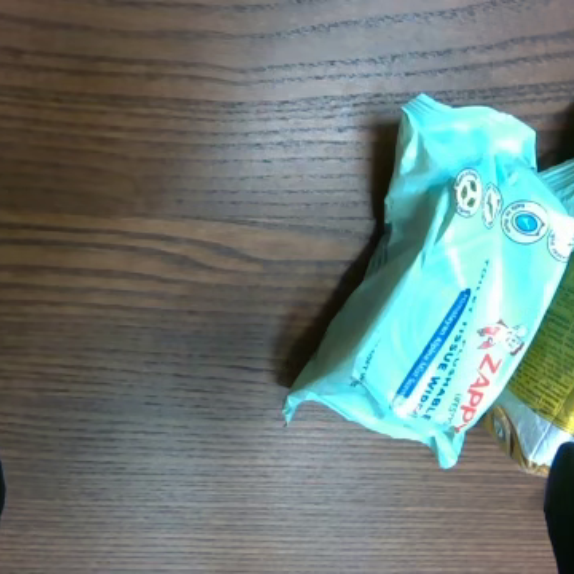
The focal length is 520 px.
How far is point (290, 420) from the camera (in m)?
0.213
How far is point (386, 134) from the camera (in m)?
0.183
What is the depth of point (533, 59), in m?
0.179
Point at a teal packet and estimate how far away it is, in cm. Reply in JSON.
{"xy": [488, 220], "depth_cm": 15.9}
